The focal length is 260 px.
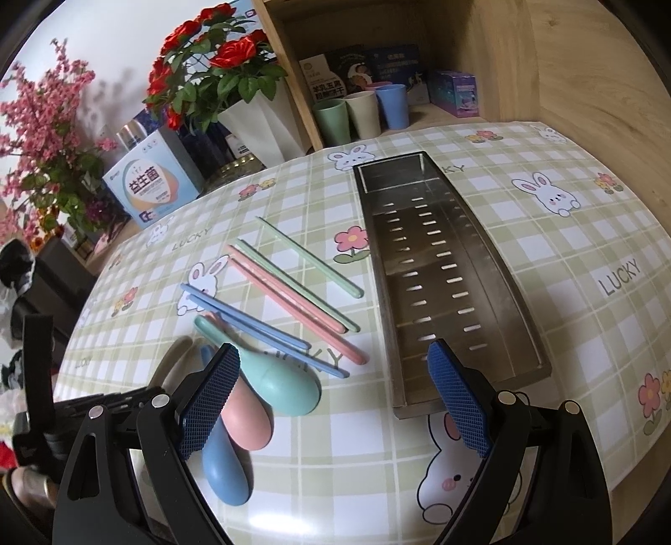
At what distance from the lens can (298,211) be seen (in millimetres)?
348

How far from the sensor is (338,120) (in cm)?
45.8

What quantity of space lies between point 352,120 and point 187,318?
1.632 ft

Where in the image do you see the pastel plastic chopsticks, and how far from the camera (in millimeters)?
[294,294], 248 millimeters

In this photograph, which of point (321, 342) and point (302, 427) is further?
point (321, 342)

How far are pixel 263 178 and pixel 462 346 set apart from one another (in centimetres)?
45.1

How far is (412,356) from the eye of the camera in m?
0.178

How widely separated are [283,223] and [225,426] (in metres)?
0.257

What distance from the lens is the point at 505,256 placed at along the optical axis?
0.663 ft

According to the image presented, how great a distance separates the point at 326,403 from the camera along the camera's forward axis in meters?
0.174

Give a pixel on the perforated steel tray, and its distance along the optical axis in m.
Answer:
[440,268], 0.218 m

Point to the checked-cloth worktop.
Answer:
(566, 294)

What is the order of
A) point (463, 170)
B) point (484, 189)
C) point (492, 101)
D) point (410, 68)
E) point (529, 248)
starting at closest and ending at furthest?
point (529, 248) < point (484, 189) < point (463, 170) < point (492, 101) < point (410, 68)

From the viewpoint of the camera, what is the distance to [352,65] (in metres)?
0.488

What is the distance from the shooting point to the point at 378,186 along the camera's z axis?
12.61 inches

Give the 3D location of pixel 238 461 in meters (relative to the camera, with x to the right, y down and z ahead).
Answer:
(-0.072, 0.142, 0.156)

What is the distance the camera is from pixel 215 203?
475 millimetres

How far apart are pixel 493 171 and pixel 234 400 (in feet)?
1.326

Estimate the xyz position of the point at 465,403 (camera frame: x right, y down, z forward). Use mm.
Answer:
(46, 43, 73)

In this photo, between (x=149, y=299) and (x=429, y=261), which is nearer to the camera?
(x=429, y=261)
